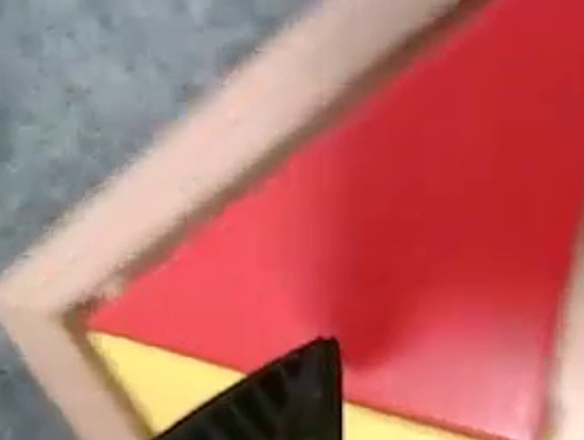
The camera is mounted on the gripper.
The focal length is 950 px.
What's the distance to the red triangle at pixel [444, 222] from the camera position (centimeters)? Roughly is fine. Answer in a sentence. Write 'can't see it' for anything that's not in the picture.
The red triangle at pixel [444, 222] sits about 13 cm away.
